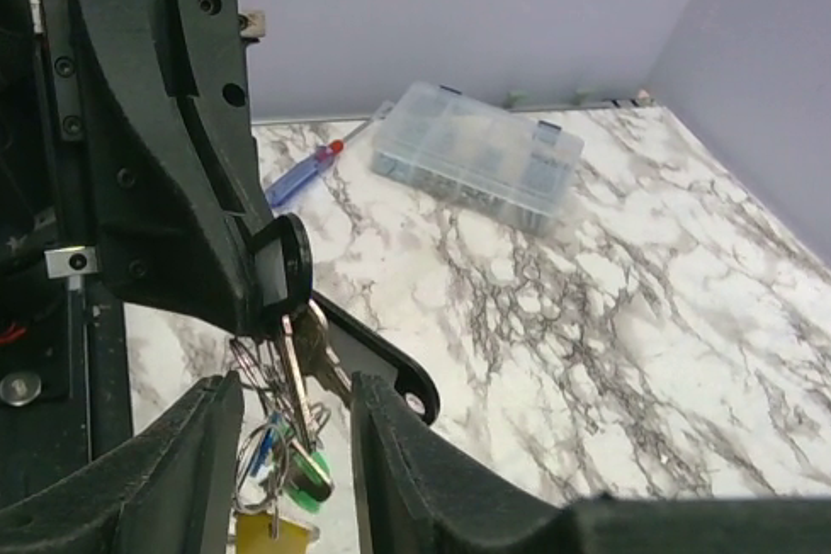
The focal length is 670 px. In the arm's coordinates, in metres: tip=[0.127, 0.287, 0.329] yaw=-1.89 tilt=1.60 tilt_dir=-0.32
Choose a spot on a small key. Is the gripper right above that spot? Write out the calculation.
Small key: pixel (318, 359)
Going straight down, the gripper lands at: (285, 430)
Error right in the picture ≈ 0.007 m
Error up in the picture ≈ 0.016 m
Picture right, in the arm's axes = (cos(yaw), sin(yaw)) = (cos(-1.89), sin(-1.89)) = (-0.314, -0.949)
Picture up, in the arm's axes = (-sin(yaw), cos(yaw)) = (0.949, -0.314)
Move = error right · picture right + error up · picture up = 0.007 · (-0.314, -0.949) + 0.016 · (0.949, -0.314) = (0.013, -0.012) m
Goal = tip + move = (0.127, 0.287) + (0.013, -0.012) = (0.140, 0.275) m
Distance to move = √(0.013² + (-0.012)²) = 0.018 m
Lined up (within 0.02 m)? 0.018 < 0.02, so yes
